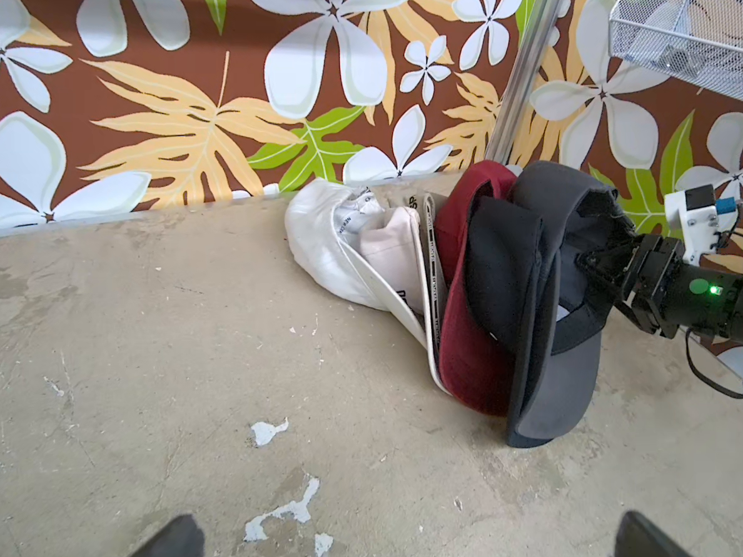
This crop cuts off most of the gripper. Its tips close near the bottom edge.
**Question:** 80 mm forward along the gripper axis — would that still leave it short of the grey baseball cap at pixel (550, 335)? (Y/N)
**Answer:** Y

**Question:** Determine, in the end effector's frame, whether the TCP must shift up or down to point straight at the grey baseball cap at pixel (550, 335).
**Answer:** down

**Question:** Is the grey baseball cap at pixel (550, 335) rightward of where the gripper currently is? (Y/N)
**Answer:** Y

